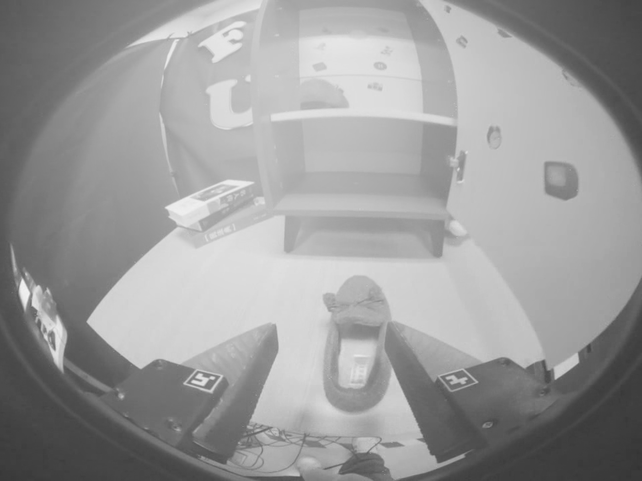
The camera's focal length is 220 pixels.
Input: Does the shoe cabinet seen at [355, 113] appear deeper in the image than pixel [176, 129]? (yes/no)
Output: No
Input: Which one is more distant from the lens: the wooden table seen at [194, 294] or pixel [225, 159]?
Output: pixel [225, 159]
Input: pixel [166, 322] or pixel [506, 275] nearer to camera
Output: pixel [506, 275]
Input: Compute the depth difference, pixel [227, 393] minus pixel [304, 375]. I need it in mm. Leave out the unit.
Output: -165
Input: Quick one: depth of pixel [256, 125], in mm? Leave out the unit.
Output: 311
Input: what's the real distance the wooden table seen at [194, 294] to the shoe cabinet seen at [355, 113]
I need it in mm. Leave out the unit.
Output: 477
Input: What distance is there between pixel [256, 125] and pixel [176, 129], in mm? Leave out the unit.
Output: 770
